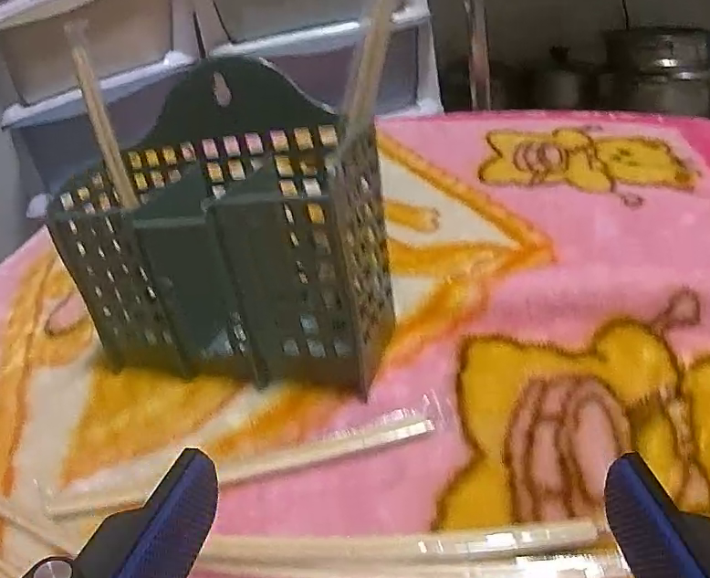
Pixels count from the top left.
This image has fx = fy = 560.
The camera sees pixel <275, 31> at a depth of thirty inches.
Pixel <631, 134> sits twenty-two inches from the camera.
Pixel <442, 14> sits forty-two inches from the camera.
